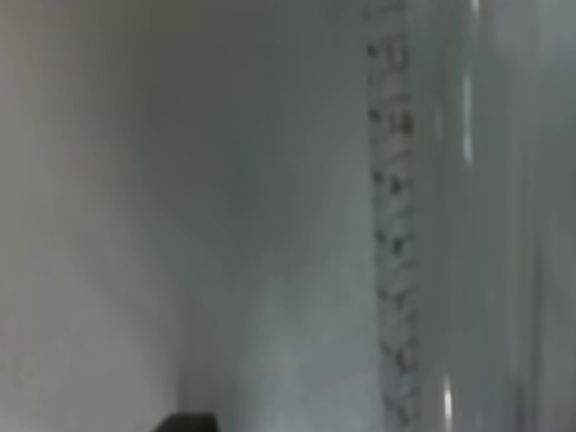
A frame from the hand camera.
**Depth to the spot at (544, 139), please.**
Looks like 0.103 m.

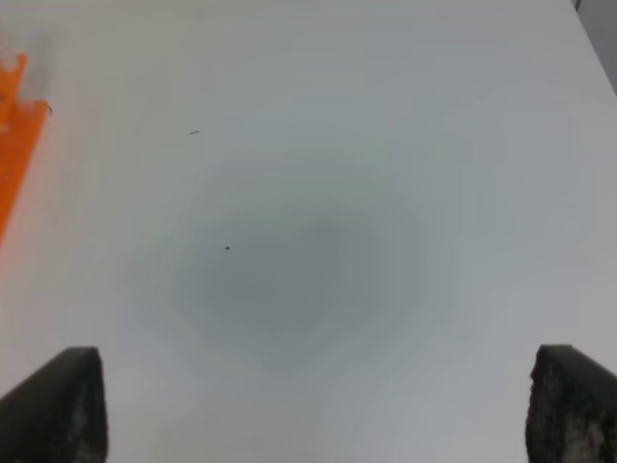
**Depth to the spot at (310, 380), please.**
Looks like 0.381 m.

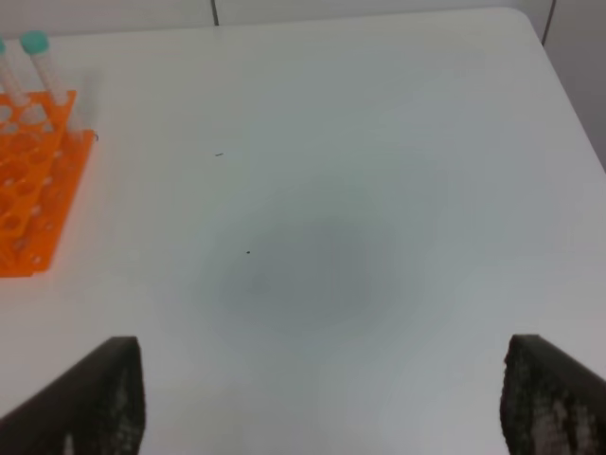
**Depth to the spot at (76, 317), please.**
Looks like 0.417 m.

